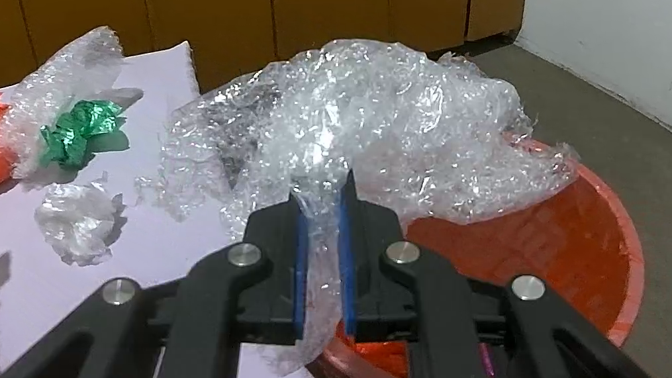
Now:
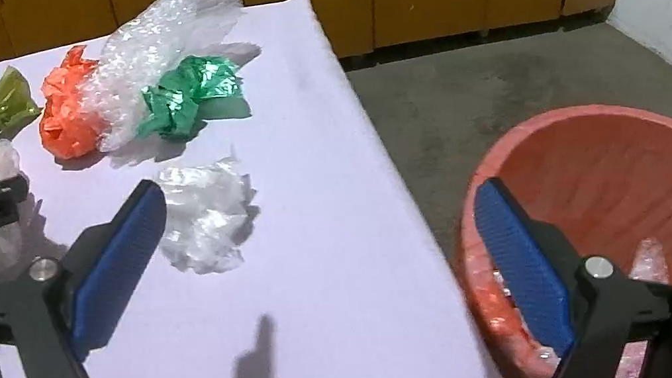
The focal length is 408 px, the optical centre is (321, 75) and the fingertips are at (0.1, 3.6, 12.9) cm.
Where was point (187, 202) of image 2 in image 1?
[67, 210]
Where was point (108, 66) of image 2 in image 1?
[15, 109]
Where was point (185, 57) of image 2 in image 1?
[78, 101]
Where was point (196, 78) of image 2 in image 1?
[87, 118]
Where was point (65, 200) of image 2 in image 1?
out of view
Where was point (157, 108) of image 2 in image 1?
[52, 142]
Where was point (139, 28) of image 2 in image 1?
[38, 78]
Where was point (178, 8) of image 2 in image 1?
[69, 62]
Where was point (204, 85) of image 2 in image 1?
[92, 124]
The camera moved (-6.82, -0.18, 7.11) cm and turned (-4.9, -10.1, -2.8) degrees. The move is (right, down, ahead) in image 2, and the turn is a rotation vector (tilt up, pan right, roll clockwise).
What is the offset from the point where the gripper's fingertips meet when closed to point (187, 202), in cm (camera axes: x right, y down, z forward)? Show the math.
In image 1: (67, 210)
Lens distortion: too large to triangulate
Estimated depth ≈ 20.3 cm
Right of the camera ≈ -7.2 cm
Down from the camera ≈ 6.8 cm
From the fingertips = (right, down, depth) - fingertips = (-7.2, 6.8, 20.3) - (0.1, 3.6, 12.9) = (-7.3, 3.2, 7.4) cm
Between the fingers? no
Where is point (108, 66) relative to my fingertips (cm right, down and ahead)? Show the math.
In image 1: (15, 109)
Lens distortion: too large to triangulate
Estimated depth ≈ 26.7 cm
Right of the camera ≈ -15.5 cm
Down from the camera ≈ -0.7 cm
From the fingertips = (right, down, depth) - fingertips = (-15.5, -0.7, 26.7) - (0.1, 3.6, 12.9) = (-15.6, -4.3, 13.8) cm
Between the fingers? no
